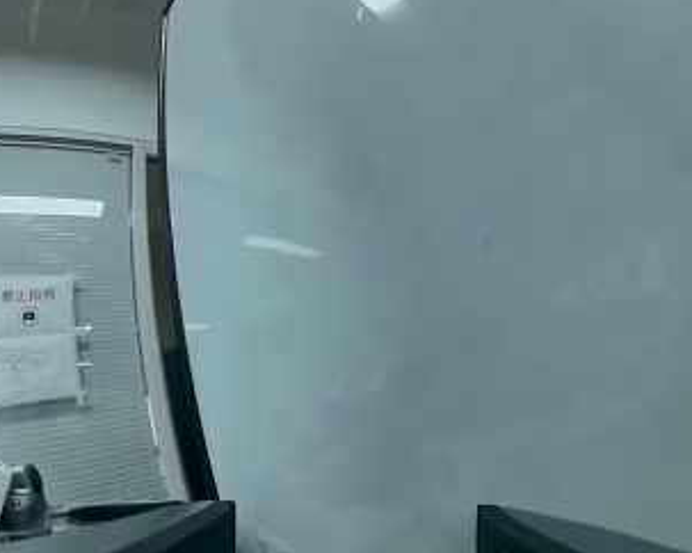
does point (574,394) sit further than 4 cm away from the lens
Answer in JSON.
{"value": true}
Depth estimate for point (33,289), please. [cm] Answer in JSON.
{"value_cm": 100.5}
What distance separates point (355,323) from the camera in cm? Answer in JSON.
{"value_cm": 16.5}
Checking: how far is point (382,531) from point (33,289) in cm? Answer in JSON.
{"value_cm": 143.4}
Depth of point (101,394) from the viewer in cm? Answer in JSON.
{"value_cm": 102.3}
